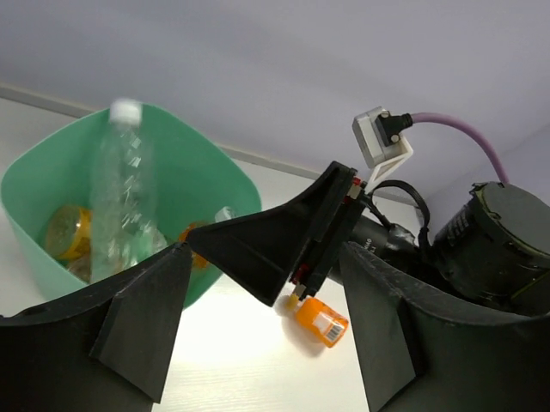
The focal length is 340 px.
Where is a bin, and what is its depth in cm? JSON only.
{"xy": [199, 180], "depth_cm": 43.5}
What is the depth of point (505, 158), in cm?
86.6
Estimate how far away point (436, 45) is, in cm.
59.6
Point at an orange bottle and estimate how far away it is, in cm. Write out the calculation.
Pixel: (314, 315)
Edges: (302, 305), (341, 336)
Apparent size = √((341 - 302)² + (336 - 305)²) = 50 px
True size ≈ 8.9 cm
Distance from the camera = focal length · true size / apparent size = 340 · 8.9 / 50 = 60.5 cm
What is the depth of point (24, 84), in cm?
59.3
